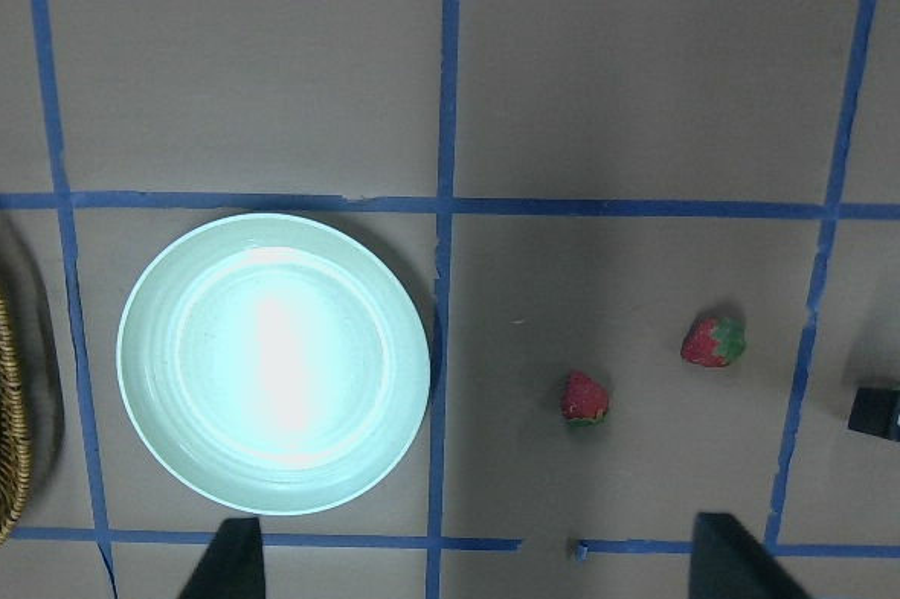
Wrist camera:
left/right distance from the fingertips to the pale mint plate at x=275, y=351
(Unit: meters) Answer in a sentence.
To be in line with the pale mint plate, the fingertips should slide 0.115 m left.

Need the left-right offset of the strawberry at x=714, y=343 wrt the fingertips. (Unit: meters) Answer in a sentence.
To be in line with the strawberry at x=714, y=343, the fingertips should slide 0.159 m right.

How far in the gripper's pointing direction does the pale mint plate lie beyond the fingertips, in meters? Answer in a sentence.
The approach depth from the fingertips to the pale mint plate is about 0.304 m.

